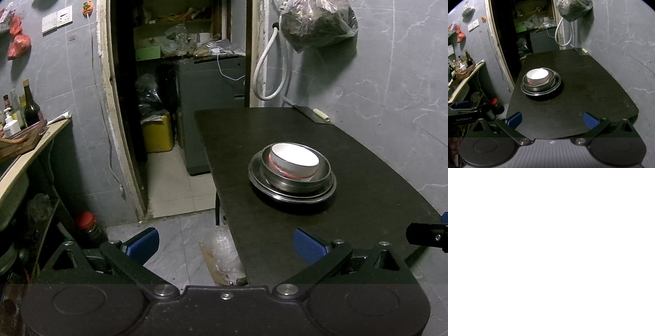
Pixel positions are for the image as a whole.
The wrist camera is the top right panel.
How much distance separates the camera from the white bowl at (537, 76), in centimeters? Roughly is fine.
33 cm

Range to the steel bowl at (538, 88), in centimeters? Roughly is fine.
32 cm

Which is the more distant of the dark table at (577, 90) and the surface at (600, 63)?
the surface at (600, 63)

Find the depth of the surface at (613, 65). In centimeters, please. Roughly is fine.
38 cm

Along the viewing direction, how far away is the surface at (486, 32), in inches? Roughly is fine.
28 in

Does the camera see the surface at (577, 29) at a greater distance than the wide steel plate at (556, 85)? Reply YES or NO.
YES

